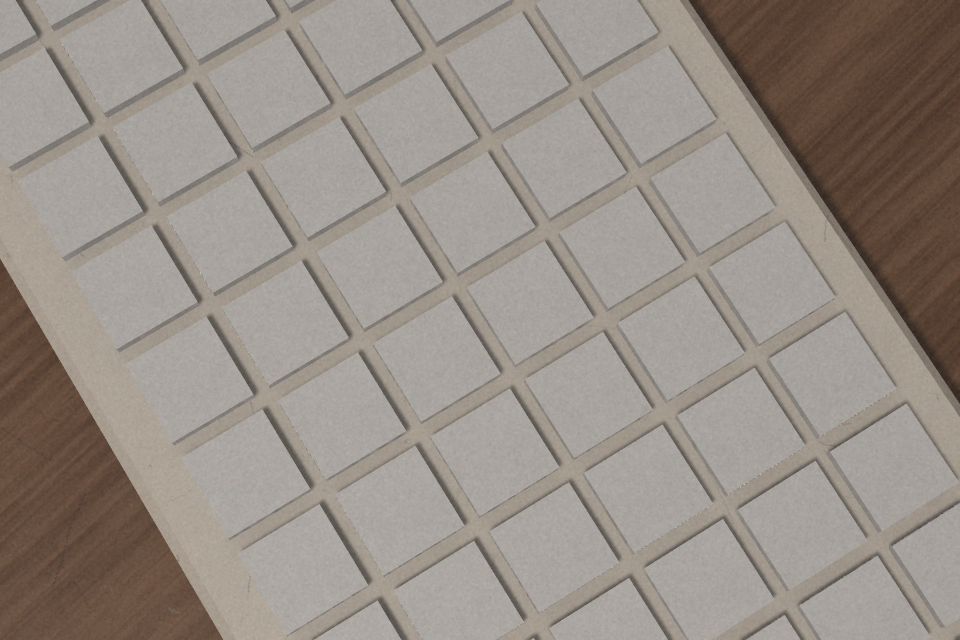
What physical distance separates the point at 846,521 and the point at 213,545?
4.24 inches

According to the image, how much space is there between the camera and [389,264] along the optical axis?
1.098ft

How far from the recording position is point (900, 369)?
13.24 inches

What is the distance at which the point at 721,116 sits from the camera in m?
0.34

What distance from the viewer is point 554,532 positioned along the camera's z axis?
1.069 feet

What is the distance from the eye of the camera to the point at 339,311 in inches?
13.22

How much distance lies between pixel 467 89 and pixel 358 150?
0.02m

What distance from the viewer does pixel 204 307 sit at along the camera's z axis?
0.34 m

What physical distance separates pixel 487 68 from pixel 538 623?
0.10 meters

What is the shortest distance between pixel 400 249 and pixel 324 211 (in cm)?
1.5

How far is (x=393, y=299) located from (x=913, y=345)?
3.60 inches

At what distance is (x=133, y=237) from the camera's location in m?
0.33

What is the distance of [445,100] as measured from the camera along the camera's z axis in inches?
13.43

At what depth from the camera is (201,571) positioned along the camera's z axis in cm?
32.6

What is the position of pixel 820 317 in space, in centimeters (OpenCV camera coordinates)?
(6.0, 0.0, 33.8)

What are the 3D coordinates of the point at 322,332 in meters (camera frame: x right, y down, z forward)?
(-0.027, 0.002, 0.332)

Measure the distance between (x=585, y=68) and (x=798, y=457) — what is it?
0.08 metres

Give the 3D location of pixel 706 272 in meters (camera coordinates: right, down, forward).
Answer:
(0.040, -0.008, 0.339)
